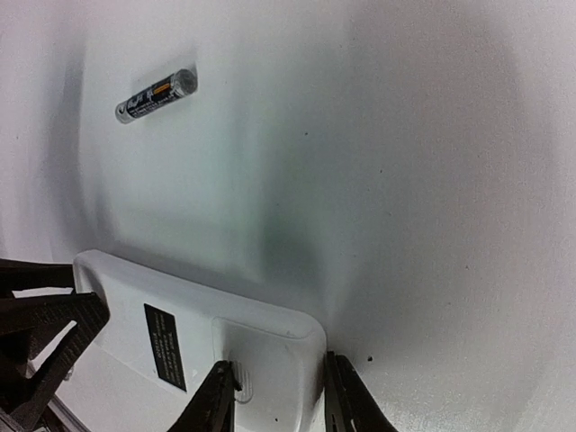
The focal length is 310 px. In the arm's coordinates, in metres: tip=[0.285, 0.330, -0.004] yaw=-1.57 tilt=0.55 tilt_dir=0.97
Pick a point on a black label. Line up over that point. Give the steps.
Black label: at (160, 321)
Where the gripper would land: (279, 374)
Gap right in the picture ≈ -0.043 m
Gap up in the picture ≈ 0.013 m
Picture right, in the arm's axes = (cos(yaw), sin(yaw)) = (cos(-1.57), sin(-1.57)) = (0.001, -1.000)
Picture up, in the arm's axes = (-sin(yaw), cos(yaw)) = (1.000, 0.001)
Move = gap right · picture right + gap up · picture up = -0.043 · (0.001, -1.000) + 0.013 · (1.000, 0.001) = (0.013, 0.043) m
New position = tip + move = (0.285, 0.330) + (0.013, 0.043) = (0.298, 0.373) m
Length of the move = √(0.013² + 0.043²) = 0.045 m
Lined up to begin with (within 0.02 m)? 0.045 ≥ 0.02, so no
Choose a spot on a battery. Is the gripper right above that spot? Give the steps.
Battery: at (181, 85)
Where the gripper would land: (279, 374)
Gap right in the picture ≈ -0.037 m
Gap up in the picture ≈ 0.096 m
Picture right, in the arm's axes = (cos(yaw), sin(yaw)) = (cos(-1.57), sin(-1.57)) = (0.001, -1.000)
Picture up, in the arm's axes = (-sin(yaw), cos(yaw)) = (1.000, 0.001)
Move = gap right · picture right + gap up · picture up = -0.037 · (0.001, -1.000) + 0.096 · (1.000, 0.001) = (0.096, 0.037) m
New position = tip + move = (0.285, 0.330) + (0.096, 0.037) = (0.381, 0.367) m
Length of the move = √(0.096² + 0.037²) = 0.103 m
Lined up (within 0.02 m)? 0.103 ≥ 0.02, so no
